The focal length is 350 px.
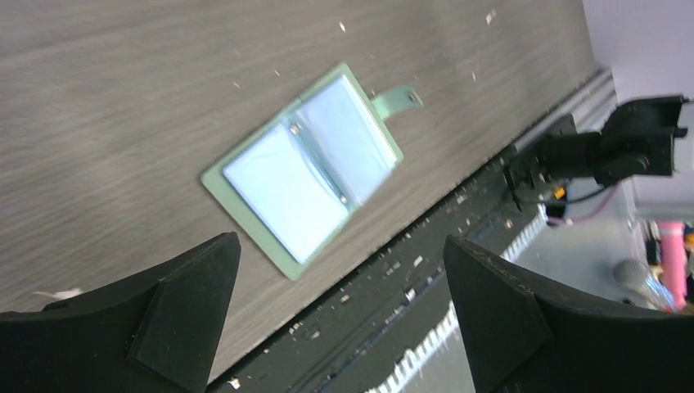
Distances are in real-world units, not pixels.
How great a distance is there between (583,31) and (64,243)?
74.2 cm

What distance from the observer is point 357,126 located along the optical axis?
30.4cm

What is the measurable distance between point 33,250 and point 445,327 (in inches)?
13.84

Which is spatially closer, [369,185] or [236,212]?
[236,212]

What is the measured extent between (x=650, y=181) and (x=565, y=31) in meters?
0.360

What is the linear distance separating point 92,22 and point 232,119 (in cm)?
9.5

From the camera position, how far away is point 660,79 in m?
0.607

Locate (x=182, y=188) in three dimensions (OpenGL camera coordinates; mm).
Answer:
(-108, 6, -232)

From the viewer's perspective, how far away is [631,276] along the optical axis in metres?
0.624

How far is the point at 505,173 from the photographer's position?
44.4 centimetres

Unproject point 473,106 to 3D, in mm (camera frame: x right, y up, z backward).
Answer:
(147, 106, -411)

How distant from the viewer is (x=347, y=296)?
0.306 m

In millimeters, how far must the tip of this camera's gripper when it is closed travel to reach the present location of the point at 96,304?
90

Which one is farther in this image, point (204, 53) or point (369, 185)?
point (369, 185)

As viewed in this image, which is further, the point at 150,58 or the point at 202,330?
the point at 150,58

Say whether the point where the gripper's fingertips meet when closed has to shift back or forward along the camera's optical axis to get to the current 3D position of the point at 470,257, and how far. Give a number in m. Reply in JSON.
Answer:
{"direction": "back", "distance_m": 0.031}

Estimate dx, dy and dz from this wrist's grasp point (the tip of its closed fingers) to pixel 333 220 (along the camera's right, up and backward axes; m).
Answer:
(-0.008, 0.000, -0.139)

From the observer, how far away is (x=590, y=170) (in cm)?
43.4

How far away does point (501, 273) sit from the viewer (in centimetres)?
9.7

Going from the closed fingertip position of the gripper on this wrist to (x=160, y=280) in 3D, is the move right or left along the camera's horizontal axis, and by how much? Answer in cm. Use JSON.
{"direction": "left", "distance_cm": 4.6}

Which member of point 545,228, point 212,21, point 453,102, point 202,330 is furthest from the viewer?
point 545,228

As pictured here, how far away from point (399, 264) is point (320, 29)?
0.728 ft

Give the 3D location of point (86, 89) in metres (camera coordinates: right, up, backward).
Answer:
(-0.151, 0.063, -0.203)

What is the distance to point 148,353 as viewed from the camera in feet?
0.268

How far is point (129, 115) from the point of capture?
21.5 centimetres

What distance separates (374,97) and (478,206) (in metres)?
0.188

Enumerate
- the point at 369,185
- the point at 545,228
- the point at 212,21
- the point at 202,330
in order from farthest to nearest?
1. the point at 545,228
2. the point at 369,185
3. the point at 212,21
4. the point at 202,330
